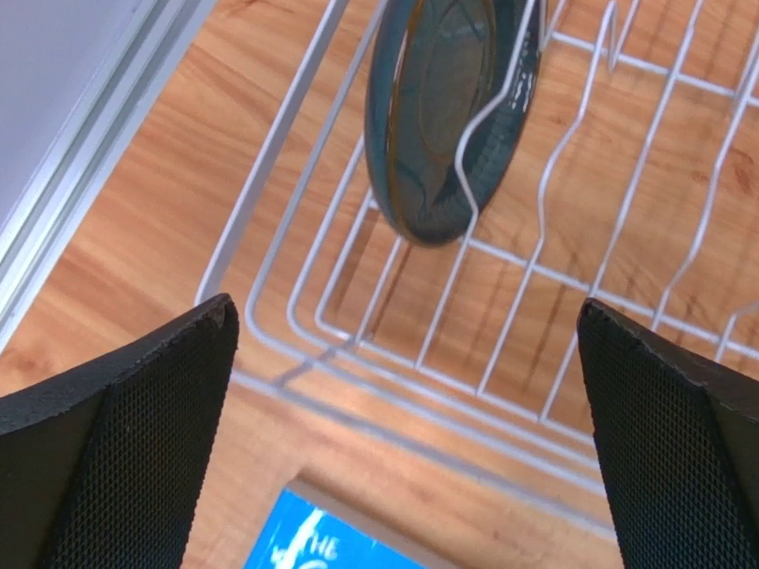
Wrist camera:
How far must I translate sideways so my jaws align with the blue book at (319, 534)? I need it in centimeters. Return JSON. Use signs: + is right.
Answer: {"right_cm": -3.8}
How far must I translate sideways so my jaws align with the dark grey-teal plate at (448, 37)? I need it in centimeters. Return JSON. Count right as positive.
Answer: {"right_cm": 1.4}
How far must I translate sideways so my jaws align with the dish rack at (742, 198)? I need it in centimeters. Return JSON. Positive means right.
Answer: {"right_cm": 16.3}
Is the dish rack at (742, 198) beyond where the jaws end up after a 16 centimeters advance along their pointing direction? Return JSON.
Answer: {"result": false}
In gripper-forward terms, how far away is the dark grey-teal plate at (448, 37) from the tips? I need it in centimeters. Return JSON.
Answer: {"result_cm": 11.3}
